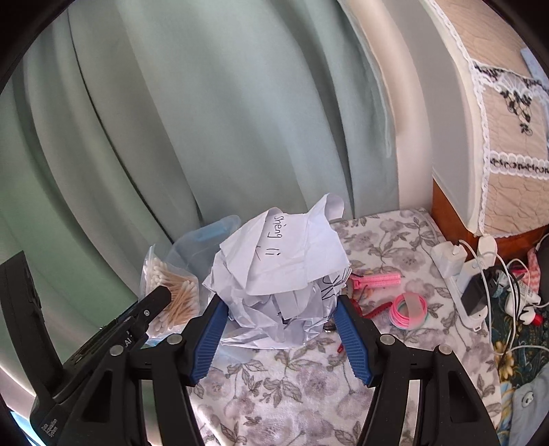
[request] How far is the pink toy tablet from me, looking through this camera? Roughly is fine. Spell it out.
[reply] no pink toy tablet visible
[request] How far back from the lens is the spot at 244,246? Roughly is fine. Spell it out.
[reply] one hundred eight millimetres
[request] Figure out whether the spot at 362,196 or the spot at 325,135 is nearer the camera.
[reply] the spot at 325,135
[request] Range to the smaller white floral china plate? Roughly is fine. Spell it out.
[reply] smaller white floral china plate not found
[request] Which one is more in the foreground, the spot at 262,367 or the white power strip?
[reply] the white power strip
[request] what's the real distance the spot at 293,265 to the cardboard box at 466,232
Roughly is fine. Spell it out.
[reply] not in the image
